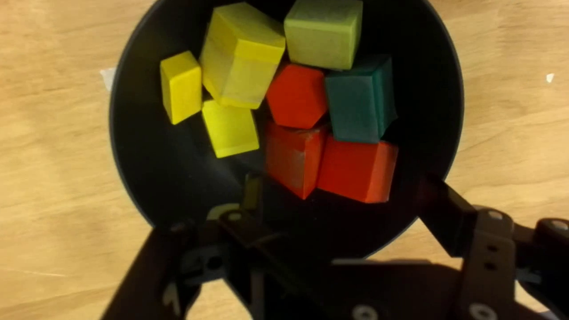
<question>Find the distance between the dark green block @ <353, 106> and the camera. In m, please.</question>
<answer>About 0.172 m from the camera.</answer>
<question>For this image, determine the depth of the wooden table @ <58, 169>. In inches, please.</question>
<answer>It's about 8.7 in away.</answer>
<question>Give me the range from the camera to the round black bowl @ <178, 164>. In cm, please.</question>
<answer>Depth: 19.9 cm.</answer>
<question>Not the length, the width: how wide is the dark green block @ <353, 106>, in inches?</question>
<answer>It's about 1.5 in across.</answer>
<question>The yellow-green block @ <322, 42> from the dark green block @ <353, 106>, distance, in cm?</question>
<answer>It's about 3.6 cm.</answer>
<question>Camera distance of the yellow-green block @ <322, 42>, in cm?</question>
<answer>16.0 cm from the camera.</answer>
